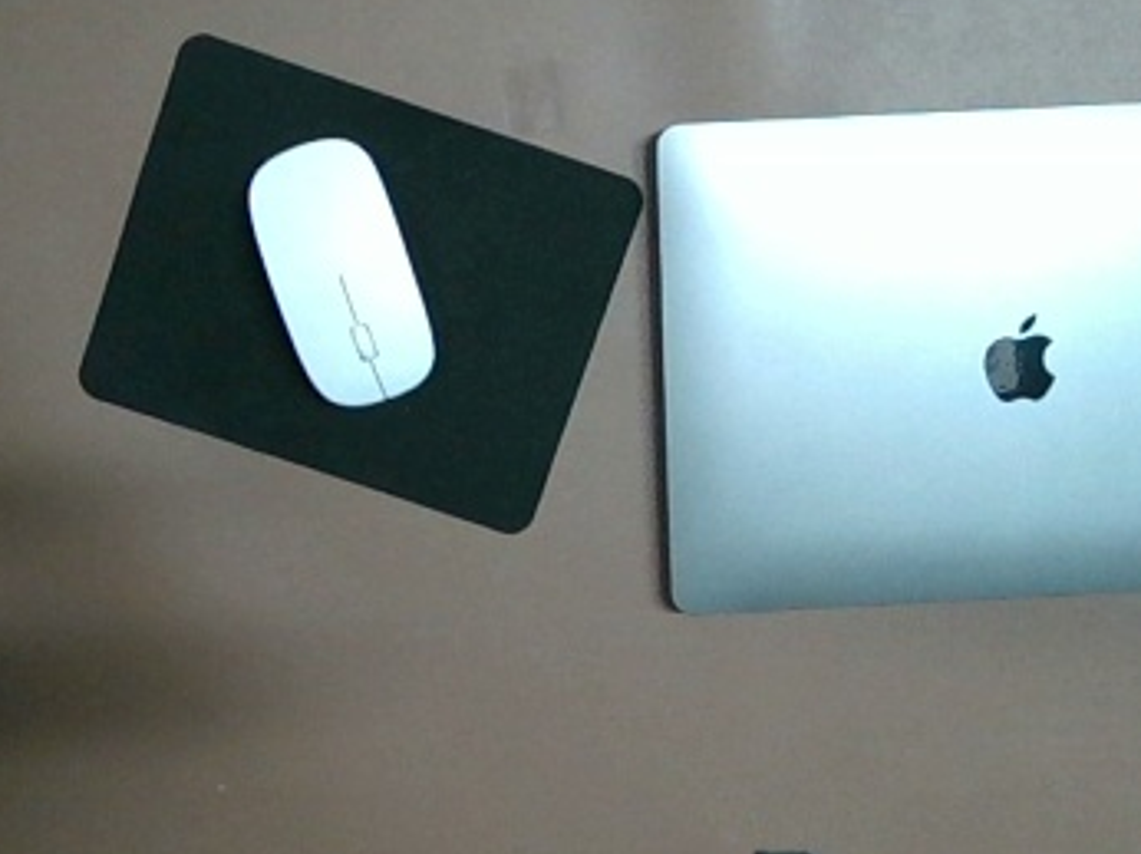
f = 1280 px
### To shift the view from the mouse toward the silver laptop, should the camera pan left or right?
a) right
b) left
a) right

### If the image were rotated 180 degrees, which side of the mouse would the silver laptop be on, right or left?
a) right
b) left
b) left

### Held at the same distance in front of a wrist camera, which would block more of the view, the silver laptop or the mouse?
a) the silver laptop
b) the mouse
a) the silver laptop

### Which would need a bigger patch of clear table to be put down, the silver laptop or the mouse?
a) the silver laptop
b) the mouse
a) the silver laptop

